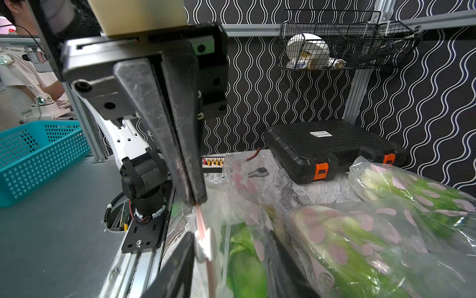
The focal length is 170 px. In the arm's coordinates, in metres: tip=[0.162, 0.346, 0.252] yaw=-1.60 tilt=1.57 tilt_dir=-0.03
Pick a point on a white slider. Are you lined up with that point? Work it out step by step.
White slider: at (205, 245)
Spot straight below the gripper: below the picture
Error right in the picture ≈ -0.013 m
Error up in the picture ≈ -0.007 m, ignoring height (the point only appears above the landing spot because of the viewpoint)
Picture right, in the arm's axes = (cos(yaw), sin(yaw)) = (cos(-1.60), sin(-1.60)) = (-0.029, -1.000)
Picture up, in the arm's axes = (-sin(yaw), cos(yaw)) = (1.000, -0.029)
Move = error right × picture right + error up × picture up = -0.013 × (-0.029, -1.000) + (-0.007) × (1.000, -0.029) = (-0.007, 0.013) m
Target = tip + move = (0.162, 0.346) + (-0.007, 0.013) = (0.155, 0.359) m
Distance to move = √((-0.007)² + 0.013²) = 0.015 m
Lined up (within 0.02 m)? 0.015 < 0.02, so yes
